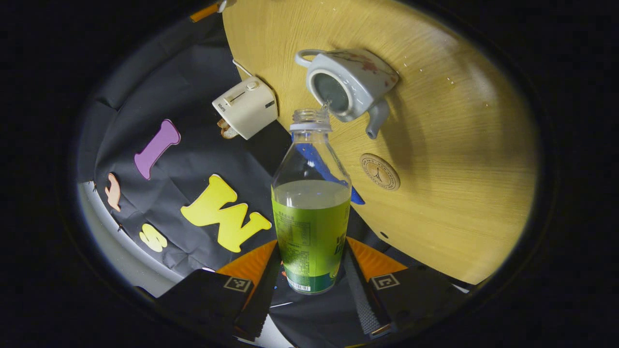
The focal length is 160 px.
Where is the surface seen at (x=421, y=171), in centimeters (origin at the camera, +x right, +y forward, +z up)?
(19.8, 21.4, 0.8)

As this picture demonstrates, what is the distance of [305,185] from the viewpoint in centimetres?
9.3

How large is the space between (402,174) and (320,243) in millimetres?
255

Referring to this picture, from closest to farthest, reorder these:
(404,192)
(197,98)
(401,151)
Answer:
(401,151) < (404,192) < (197,98)

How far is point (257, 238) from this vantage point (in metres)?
0.57

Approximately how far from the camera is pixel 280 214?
99 mm

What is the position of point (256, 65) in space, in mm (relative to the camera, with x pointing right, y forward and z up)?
(-166, 335, 394)

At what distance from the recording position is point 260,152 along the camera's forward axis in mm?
537

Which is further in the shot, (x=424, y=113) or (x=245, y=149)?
(x=245, y=149)

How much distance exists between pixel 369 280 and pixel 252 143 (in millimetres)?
562

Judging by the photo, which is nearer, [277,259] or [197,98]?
[277,259]

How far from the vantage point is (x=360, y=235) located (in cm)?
69.2

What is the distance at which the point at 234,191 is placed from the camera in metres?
0.53

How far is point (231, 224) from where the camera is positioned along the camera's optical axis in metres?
0.54

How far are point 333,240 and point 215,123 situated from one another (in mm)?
612

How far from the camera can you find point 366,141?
11.31 inches

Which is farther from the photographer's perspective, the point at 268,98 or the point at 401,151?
the point at 268,98

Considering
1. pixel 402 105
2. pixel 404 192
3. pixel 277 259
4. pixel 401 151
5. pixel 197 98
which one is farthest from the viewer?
pixel 197 98

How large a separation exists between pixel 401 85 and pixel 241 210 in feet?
2.05

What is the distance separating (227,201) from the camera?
1.723 ft

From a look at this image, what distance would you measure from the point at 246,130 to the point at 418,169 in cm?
43.2

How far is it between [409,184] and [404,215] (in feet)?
0.54

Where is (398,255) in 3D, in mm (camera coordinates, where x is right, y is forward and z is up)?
(513, 650, -516)
